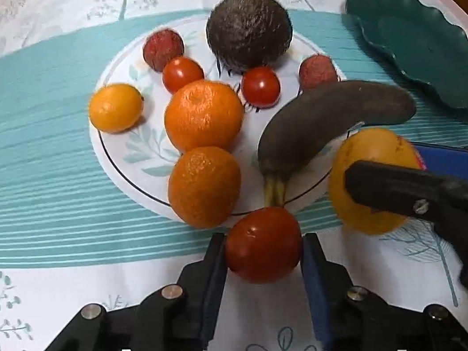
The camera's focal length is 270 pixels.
### Would sliding the dark banana a little leftward in the image bring it nearer to the avocado?
yes

### If this image loads line by line from the top down, which of the dark banana or the red tomato at (263, 244) appears on screen first?
the dark banana

### Is it false that the white plate at (138, 155) sits left of the photo's centre?
no

### If I push the dark banana from its right side, will it move toward the centre or away from the centre of the photo?
toward the centre

### For which would a laser rangefinder at the camera measure a shorter light flight time: the red tomato at (263, 244) or the avocado?
the red tomato

